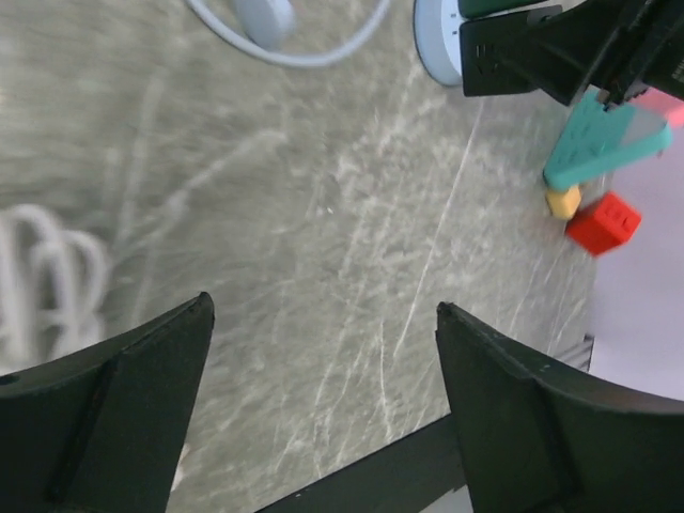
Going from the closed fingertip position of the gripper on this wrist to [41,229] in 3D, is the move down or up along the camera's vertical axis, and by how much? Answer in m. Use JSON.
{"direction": "up", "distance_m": 0.034}

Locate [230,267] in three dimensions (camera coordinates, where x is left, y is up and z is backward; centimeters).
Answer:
(7.8, -0.6, -29.5)

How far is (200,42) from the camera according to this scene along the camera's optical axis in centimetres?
25.2

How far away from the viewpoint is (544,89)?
0.982 feet

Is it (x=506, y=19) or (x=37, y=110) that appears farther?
(x=506, y=19)

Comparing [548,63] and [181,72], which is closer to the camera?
[181,72]

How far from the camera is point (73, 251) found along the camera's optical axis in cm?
23.3

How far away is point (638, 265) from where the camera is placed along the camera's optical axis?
69.6 centimetres

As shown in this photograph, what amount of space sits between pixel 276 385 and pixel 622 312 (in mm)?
673

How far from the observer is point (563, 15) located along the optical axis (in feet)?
0.923

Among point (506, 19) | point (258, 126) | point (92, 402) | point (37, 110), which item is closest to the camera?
point (92, 402)

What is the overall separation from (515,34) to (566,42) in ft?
0.133

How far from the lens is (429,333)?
45.6 centimetres

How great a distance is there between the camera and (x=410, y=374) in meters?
0.449

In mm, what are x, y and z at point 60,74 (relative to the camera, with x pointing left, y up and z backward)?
(145, 96, -214)

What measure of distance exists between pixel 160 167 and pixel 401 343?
0.931 feet

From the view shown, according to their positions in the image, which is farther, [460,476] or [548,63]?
[460,476]

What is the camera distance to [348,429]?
15.95 inches

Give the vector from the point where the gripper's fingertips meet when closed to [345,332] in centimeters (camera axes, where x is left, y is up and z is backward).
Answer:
(-1.1, -4.9, -22.8)

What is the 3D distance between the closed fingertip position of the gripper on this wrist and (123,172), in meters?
0.165

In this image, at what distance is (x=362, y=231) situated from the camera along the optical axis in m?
0.365

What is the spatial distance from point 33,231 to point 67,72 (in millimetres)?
85

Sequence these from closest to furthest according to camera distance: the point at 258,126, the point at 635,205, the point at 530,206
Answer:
the point at 258,126
the point at 530,206
the point at 635,205

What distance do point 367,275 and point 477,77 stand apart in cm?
19.2

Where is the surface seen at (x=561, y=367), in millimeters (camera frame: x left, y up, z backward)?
(-48, -23, -90)

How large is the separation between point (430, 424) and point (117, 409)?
463mm

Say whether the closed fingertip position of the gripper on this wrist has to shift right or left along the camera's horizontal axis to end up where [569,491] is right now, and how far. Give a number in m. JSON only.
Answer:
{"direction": "right", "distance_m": 0.043}
